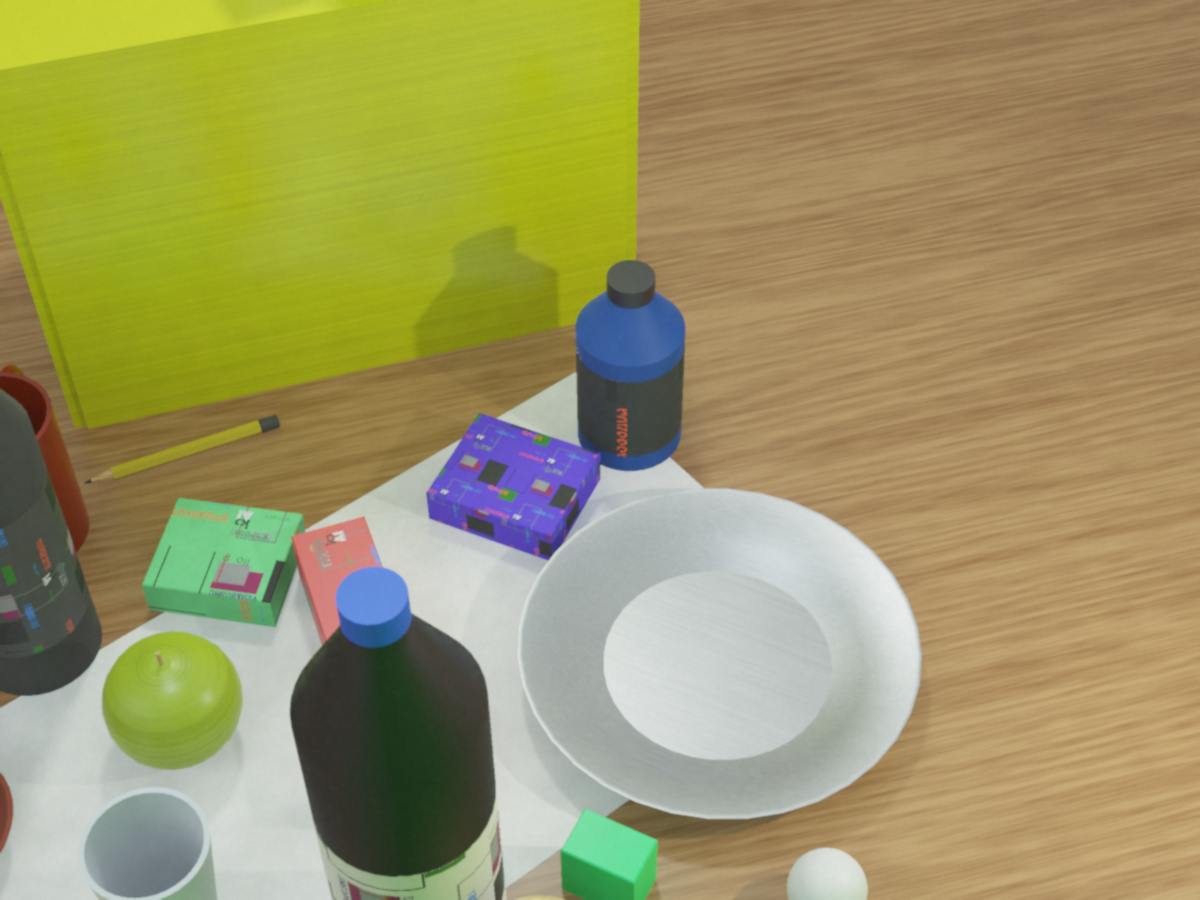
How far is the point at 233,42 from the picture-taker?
3.488 ft

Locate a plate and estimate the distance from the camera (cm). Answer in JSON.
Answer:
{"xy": [719, 653], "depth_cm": 112.1}

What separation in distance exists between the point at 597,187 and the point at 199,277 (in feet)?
0.865

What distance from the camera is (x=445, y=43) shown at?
110.7 centimetres

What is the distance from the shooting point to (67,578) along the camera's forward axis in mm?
1067

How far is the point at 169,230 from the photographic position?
1.148 m

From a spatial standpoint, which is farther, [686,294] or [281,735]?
[686,294]

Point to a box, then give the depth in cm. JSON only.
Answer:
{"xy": [224, 562], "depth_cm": 114.0}

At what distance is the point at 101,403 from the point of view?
123.6 centimetres

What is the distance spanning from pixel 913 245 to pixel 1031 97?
206 mm

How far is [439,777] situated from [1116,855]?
43.2 centimetres

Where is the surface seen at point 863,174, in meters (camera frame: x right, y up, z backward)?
(0.200, 0.210, -1.418)

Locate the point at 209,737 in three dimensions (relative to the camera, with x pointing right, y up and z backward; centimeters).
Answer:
(-21.8, -16.0, -103.8)

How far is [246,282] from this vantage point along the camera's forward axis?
1.196 metres

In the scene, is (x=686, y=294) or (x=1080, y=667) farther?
(x=686, y=294)

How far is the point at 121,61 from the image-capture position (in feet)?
3.447

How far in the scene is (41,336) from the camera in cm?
130.7

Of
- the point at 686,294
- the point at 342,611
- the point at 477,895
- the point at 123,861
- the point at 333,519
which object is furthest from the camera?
the point at 686,294

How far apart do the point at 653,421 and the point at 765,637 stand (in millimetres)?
160
